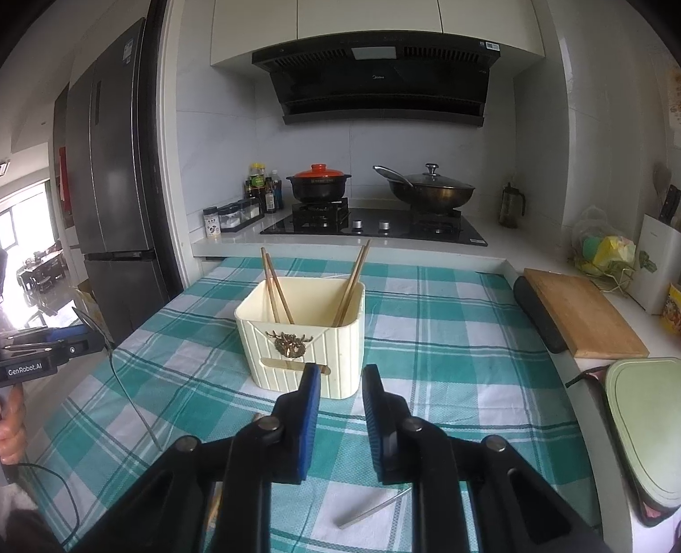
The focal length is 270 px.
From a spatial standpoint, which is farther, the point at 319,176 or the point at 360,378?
the point at 319,176

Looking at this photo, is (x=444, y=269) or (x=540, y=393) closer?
(x=540, y=393)

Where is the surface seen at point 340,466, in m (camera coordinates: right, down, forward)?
(0.000, 0.215, 0.258)

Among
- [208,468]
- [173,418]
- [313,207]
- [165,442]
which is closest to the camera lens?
[208,468]

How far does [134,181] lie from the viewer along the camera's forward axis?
2.536ft

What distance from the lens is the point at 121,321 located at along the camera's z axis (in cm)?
117.6

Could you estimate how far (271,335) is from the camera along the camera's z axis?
12.50 inches

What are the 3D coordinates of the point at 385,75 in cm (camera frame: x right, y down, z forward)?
(17.8, -80.7, 86.6)

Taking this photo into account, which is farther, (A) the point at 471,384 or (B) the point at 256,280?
(B) the point at 256,280

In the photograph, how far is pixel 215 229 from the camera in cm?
92.3

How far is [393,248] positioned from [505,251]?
14.16 inches

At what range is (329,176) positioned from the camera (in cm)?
94.6

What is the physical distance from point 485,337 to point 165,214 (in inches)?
39.14

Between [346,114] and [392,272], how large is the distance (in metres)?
0.783

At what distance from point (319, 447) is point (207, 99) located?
118.2 centimetres

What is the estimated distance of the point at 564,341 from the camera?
1.074ft

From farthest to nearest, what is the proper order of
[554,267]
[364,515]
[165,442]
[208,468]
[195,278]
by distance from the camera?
1. [195,278]
2. [554,267]
3. [165,442]
4. [364,515]
5. [208,468]

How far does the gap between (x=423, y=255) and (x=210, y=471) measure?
0.730m

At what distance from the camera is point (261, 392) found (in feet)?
1.202

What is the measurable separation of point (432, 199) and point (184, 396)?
0.856 m

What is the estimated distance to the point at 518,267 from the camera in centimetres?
61.1

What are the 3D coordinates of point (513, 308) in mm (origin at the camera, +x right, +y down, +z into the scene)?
(399, 66, 538)

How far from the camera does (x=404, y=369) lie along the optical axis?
1.318ft
